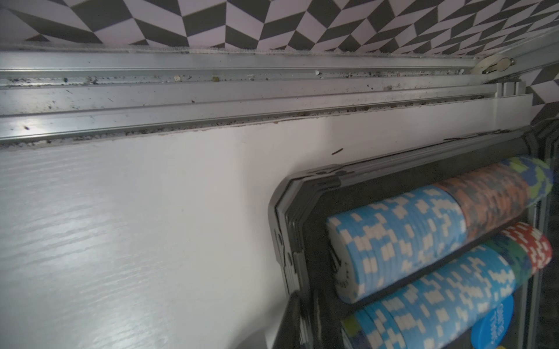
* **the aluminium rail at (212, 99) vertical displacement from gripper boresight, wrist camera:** up by 2.8 inches
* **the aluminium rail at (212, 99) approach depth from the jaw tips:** 3.3 inches
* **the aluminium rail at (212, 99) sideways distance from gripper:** left by 2.1 inches
